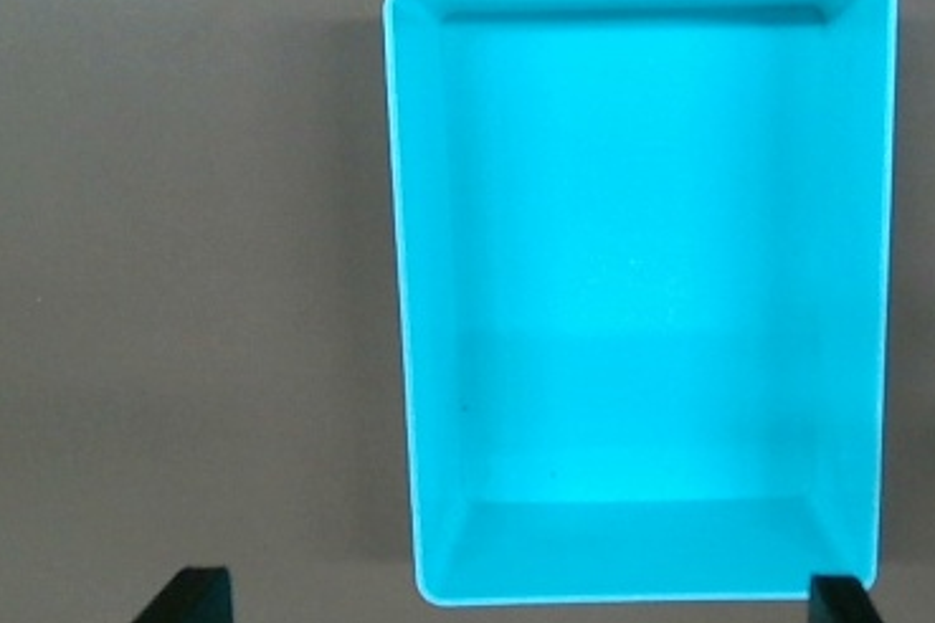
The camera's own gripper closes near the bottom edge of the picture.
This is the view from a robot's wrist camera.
**Test item: indicate whether the turquoise bin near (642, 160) is located left or right of the gripper. Use a full sentence.**
With respect to the fingers, the turquoise bin is located on the right.

**up/down in my cam frame to face the turquoise bin
Use a full sentence.**
For the fingers to point right at the turquoise bin, the wrist-cam view says move up.

**tcp to the turquoise bin along the approach axis, how far
A rough figure will do. Use a full sentence.**
Depth-wise, along the approach, the turquoise bin lies in front of the fingers by 409 mm.

